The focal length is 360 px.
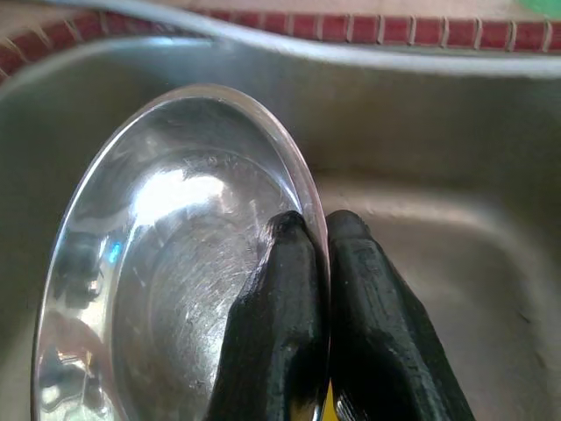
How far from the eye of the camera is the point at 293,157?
0.310 ft

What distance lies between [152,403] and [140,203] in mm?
90

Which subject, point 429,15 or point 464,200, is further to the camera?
point 464,200

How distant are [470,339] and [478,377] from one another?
25mm

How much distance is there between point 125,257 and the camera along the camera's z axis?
0.171 metres

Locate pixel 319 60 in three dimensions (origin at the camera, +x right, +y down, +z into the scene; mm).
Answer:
(26, -94, 225)

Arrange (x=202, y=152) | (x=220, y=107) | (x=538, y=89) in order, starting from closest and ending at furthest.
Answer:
(x=220, y=107), (x=202, y=152), (x=538, y=89)

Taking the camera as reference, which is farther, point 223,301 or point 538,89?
point 538,89

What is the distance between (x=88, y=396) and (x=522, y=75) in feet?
0.939

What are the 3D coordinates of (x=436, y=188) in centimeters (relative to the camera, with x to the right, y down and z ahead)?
(13.3, -1.5, 29.5)

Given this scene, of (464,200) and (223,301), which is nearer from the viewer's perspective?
(223,301)

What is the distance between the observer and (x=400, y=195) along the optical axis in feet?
1.007

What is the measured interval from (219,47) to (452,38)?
0.500ft

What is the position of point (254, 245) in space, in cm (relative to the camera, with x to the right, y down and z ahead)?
(-0.9, 1.5, 13.5)

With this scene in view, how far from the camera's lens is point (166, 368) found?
0.150 m

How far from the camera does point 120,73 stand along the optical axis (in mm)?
257

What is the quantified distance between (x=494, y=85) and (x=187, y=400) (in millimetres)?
238

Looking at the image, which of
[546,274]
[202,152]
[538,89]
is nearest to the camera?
[202,152]

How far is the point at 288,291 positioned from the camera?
0.065 meters

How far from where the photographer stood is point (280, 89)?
0.824 feet

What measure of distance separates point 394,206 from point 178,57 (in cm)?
21.3

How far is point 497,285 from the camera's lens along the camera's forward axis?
0.278 meters

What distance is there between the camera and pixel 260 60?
9.24 inches
